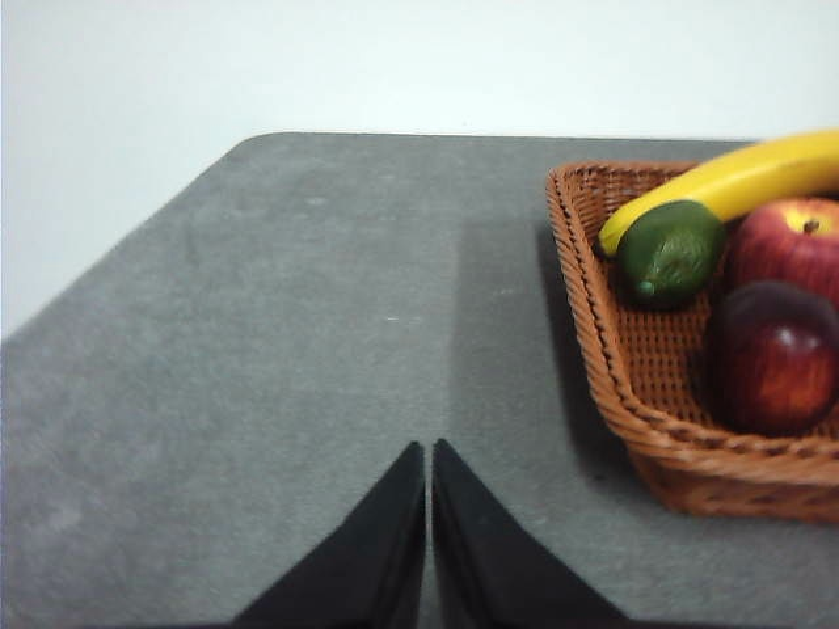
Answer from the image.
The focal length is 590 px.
Measure the sideways offset of the shiny dark purple-red round plum near 774,358 from the jaws.
Right 14.3 centimetres.
Work out how far left or right the small dark green fruit near 670,252 is from the claw.
Right 13.5 centimetres.
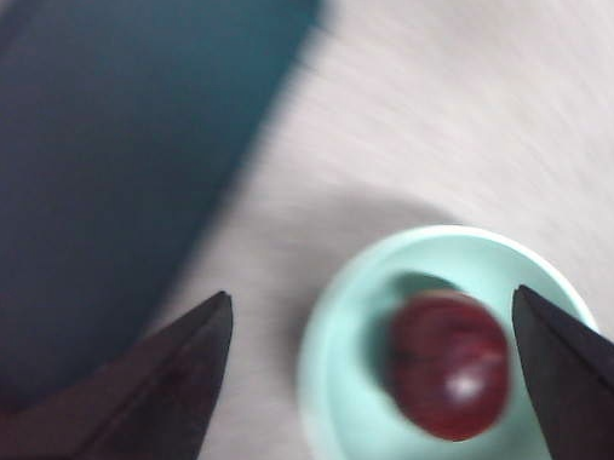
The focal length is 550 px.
Measure the sideways offset of the plum near 448,362 from the jaws.
Right 2.8 centimetres.
Work out how far left or right the tray near 124,124 is from the claw.
Left 13.2 centimetres.
